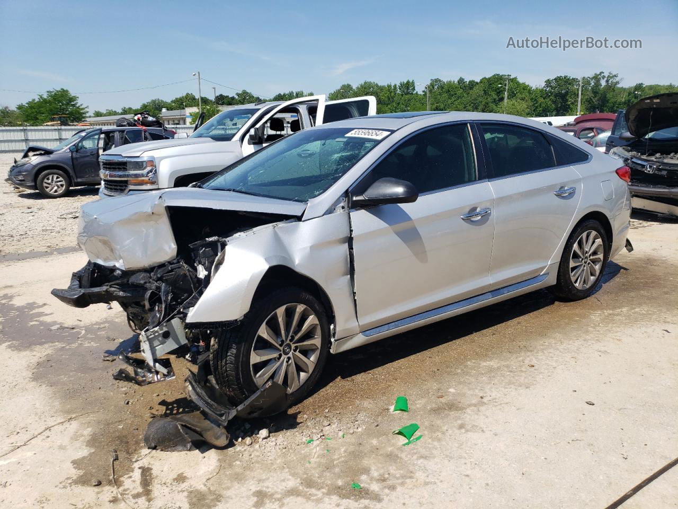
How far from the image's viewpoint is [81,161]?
1524 centimetres

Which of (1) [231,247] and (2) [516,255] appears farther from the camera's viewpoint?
(2) [516,255]

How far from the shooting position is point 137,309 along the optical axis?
3.88 meters

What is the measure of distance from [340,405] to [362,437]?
407 millimetres

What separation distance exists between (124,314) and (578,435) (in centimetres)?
428

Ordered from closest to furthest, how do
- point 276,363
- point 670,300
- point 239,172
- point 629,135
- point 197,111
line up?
point 276,363 < point 239,172 < point 670,300 < point 629,135 < point 197,111

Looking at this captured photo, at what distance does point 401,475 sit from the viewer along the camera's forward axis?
3.00 meters

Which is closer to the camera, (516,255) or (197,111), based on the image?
(516,255)

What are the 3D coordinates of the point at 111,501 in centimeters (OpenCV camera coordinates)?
(-115, 125, 288)

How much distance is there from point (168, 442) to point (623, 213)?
4.69 metres

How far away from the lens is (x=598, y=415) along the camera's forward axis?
352 cm

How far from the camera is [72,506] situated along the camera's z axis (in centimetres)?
286

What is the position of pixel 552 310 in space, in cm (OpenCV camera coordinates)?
(203, 54, 541)

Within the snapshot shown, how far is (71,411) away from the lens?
383 cm

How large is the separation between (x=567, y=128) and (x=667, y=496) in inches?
887

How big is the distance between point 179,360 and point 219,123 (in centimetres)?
662

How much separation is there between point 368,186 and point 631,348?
2527 millimetres

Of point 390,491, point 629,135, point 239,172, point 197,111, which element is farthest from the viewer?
point 197,111

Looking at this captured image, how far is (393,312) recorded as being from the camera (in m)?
4.00

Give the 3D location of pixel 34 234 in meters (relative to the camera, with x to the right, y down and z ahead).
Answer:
(-5.43, -0.36, 10.12)

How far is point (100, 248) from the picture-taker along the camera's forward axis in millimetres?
3773

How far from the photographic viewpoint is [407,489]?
9.48 ft

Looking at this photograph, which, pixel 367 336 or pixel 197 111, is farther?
pixel 197 111
